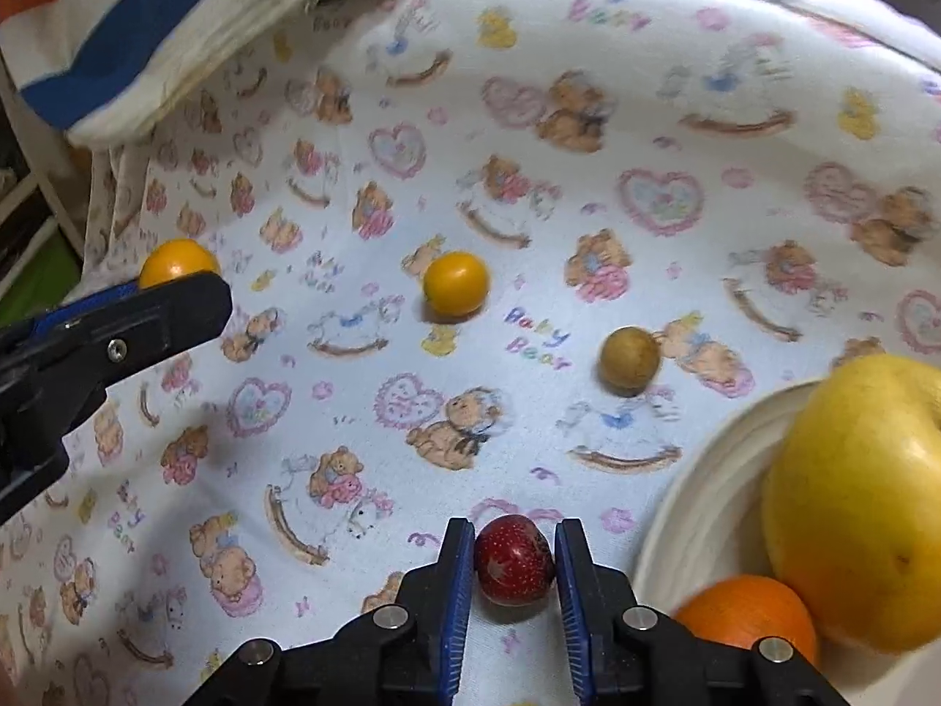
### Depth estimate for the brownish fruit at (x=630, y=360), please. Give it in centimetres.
16

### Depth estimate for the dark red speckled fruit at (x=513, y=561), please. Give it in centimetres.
11

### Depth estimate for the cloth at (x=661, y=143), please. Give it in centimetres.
14

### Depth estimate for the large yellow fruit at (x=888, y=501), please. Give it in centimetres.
7

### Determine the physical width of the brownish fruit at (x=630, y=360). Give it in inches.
1

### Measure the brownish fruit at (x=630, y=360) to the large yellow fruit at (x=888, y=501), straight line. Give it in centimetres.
11

